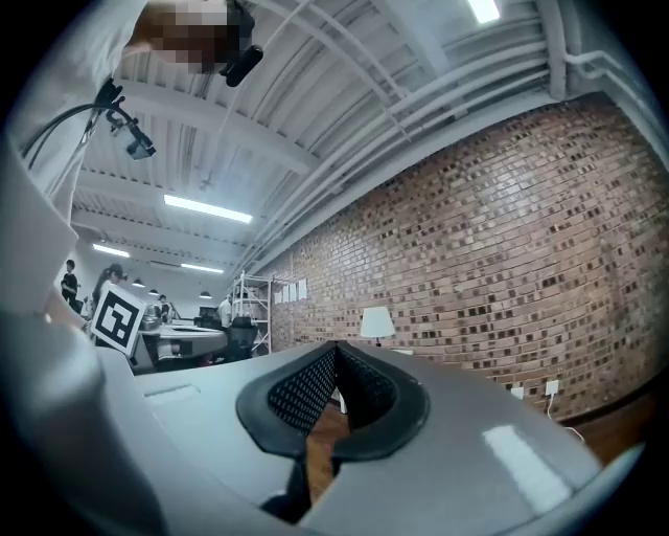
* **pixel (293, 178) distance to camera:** 7.0 feet.
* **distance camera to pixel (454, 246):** 3.3 feet.
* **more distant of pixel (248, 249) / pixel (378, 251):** Pixel (248, 249).
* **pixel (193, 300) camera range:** 13.1 feet.
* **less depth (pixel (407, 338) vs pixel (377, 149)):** Pixel (407, 338).
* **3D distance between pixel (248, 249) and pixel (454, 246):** 12.2 feet.
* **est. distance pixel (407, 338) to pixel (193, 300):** 19.5 feet.
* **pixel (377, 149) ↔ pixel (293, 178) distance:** 4.2 feet.
